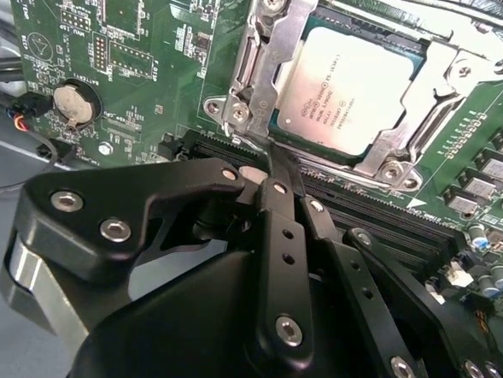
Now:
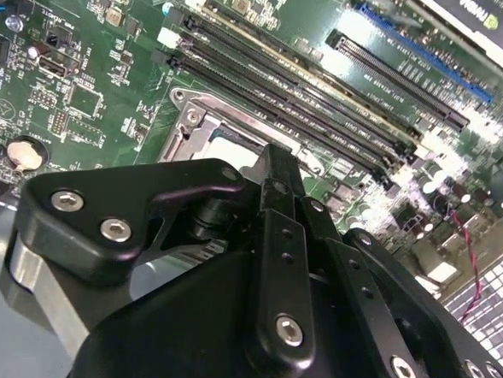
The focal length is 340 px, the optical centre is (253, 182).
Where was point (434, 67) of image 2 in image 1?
out of view
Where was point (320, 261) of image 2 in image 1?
on the gripper
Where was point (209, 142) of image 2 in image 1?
[303, 41]
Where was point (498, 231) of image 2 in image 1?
out of view
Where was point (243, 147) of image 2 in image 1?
[362, 39]
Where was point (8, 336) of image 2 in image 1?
hidden
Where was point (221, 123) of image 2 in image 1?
[320, 1]
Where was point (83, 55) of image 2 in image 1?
out of view
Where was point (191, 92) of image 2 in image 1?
out of view
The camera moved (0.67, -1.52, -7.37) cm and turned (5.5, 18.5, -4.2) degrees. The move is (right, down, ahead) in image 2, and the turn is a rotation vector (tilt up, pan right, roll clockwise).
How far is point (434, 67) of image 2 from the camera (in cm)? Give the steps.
Same point in image 1: out of view, so can't triangulate
Estimated depth ≈ 18.3 cm
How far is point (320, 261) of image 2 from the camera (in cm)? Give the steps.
Same point in image 1: it moves with the camera, so can't triangulate
Estimated depth ≈ 10.3 cm
